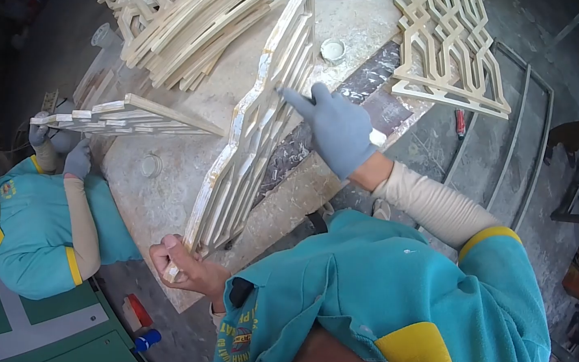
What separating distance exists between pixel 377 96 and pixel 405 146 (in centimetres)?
90.7

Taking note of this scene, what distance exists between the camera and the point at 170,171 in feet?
2.092

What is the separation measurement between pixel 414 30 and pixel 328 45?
0.742ft

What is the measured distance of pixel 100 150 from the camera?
68.5 cm

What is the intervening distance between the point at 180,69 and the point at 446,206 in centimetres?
62.0

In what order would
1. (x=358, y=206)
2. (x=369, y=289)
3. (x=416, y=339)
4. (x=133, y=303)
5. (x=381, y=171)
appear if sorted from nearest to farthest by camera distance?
(x=416, y=339) → (x=369, y=289) → (x=381, y=171) → (x=358, y=206) → (x=133, y=303)

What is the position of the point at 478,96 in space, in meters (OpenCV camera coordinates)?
(0.453, -0.201, 0.444)

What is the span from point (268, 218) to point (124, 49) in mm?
491

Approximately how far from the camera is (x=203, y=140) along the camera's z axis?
624mm

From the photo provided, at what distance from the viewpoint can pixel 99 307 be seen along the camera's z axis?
4.392ft

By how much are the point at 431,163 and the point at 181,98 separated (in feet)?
4.219

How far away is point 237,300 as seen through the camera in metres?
0.271

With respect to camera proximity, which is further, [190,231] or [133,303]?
[133,303]

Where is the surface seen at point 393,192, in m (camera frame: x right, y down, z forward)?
(0.135, 0.015, 0.306)

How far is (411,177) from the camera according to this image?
1.003 feet

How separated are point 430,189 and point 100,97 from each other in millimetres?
1049

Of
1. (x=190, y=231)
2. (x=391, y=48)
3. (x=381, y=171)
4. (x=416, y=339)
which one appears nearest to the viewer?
(x=416, y=339)

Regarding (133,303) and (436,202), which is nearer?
(436,202)

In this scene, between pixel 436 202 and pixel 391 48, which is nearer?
pixel 436 202

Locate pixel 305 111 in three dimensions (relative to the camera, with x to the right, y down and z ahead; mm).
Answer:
(22, -92, 323)

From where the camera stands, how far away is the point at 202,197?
10.87 inches

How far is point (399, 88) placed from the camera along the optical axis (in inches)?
19.17

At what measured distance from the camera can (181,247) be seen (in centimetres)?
26.5
